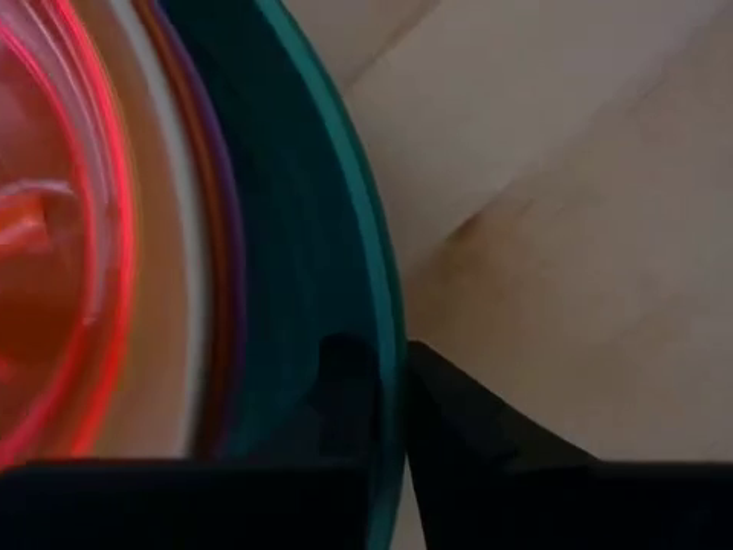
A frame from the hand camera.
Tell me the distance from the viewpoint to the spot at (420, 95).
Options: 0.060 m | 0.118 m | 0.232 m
0.118 m
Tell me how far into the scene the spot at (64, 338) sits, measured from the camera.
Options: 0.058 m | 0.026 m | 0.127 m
0.127 m
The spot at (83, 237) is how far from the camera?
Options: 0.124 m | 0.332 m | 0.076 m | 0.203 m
0.124 m
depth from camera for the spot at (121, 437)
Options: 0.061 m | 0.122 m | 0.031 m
0.122 m
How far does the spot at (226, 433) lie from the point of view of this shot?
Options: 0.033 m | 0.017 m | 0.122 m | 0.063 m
0.122 m
